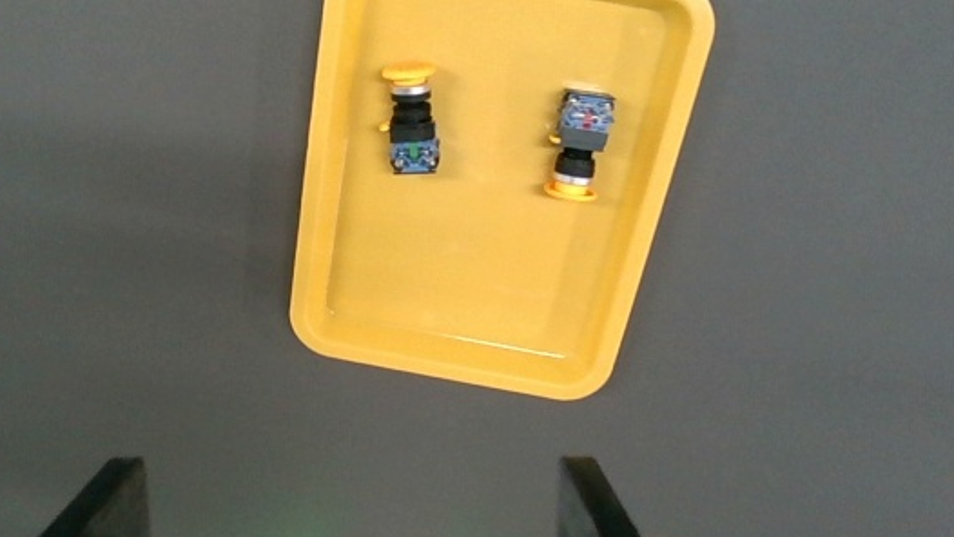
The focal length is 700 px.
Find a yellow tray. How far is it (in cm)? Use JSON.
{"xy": [456, 273], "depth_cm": 57.6}
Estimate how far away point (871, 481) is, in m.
0.601
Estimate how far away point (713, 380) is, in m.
0.585
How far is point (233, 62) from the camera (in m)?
0.540
